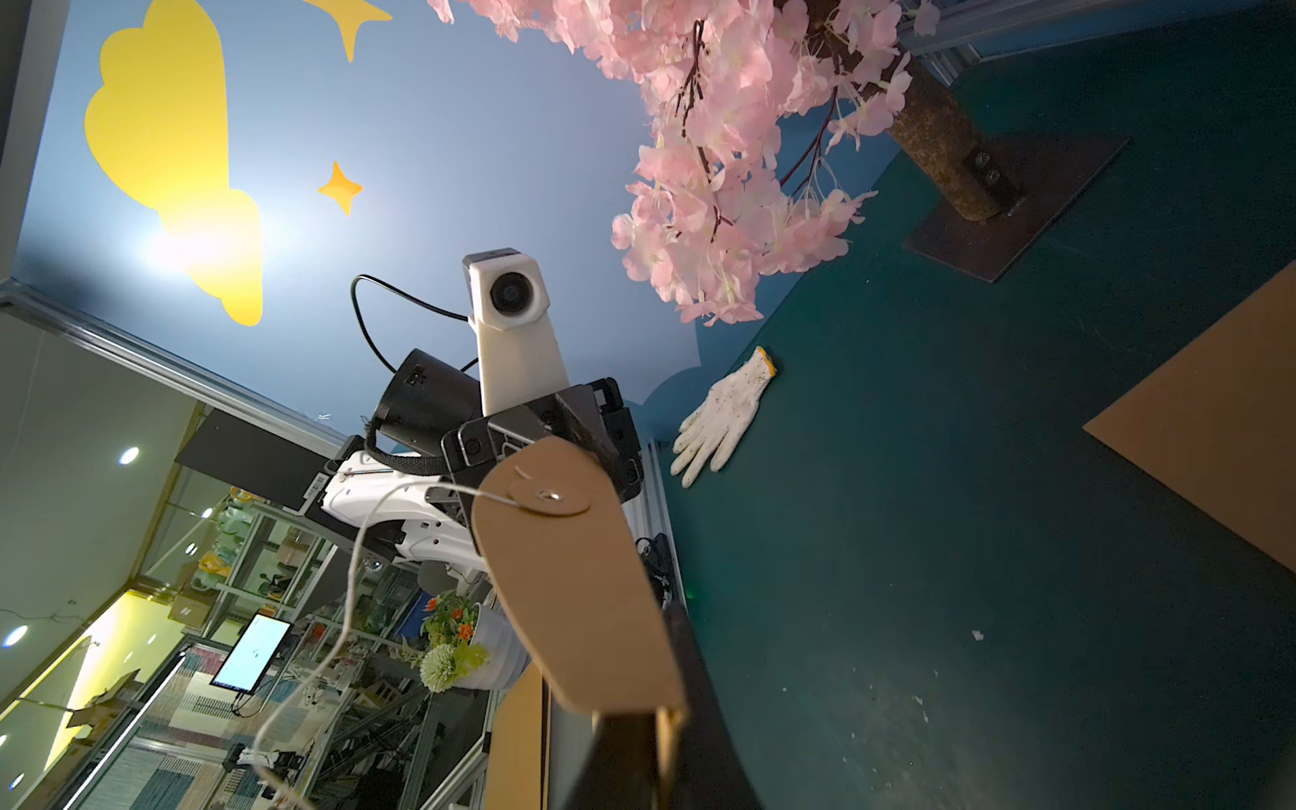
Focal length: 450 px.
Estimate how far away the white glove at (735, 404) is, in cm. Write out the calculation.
True size ≈ 22.9 cm
Opposite edges: (677, 475), (771, 361)
Size in pixels = √((771 - 677)² + (475 - 361)²) = 148 px
Distance = focal length × true size / size in pixels = 450 × 22.9 / 148 = 69.6 cm
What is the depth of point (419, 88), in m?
0.612
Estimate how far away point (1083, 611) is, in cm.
27.3
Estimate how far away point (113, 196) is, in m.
0.621
